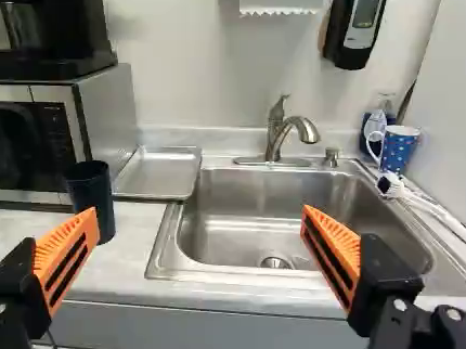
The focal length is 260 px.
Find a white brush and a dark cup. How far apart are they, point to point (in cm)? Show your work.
White brush: at (448, 219), depth ≈ 59.7 cm
Dark cup: at (93, 199), depth ≈ 51.4 cm
Offset across the image ≈ 79.9 cm
Depth offset = 59.7 - 51.4 = 8.3 cm
Distance = √(offset across the image² + depth offset²) = √(79.9² + 8.3²) = 80.3 cm
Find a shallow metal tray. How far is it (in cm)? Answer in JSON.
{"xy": [158, 173], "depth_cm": 82.4}
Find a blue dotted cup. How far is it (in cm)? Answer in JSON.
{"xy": [399, 147], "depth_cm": 77.1}
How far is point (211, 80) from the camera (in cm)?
90.3
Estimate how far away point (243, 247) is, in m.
0.825
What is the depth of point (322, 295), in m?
0.457
